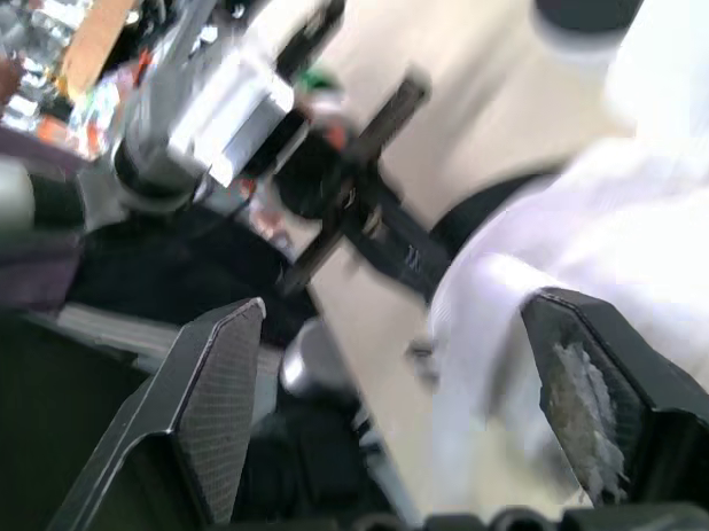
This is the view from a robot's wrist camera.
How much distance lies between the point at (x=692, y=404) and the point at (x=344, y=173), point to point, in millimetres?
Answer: 168mm
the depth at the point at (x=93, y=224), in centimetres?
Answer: 33cm
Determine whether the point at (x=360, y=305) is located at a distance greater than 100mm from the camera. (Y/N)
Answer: Y
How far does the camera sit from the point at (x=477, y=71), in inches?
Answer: 11in
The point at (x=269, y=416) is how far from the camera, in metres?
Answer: 0.39m
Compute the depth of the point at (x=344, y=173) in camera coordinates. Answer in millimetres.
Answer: 207mm
